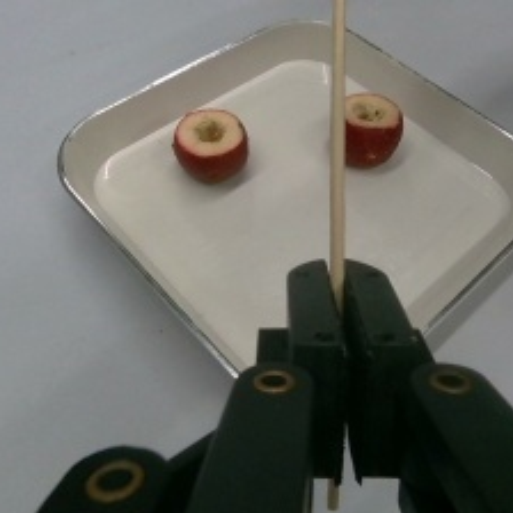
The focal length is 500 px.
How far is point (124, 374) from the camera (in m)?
0.16
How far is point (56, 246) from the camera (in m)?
0.19
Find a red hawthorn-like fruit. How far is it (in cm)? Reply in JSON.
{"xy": [209, 145], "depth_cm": 18.9}
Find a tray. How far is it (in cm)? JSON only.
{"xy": [447, 204], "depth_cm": 20.4}
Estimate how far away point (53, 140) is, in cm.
21.6
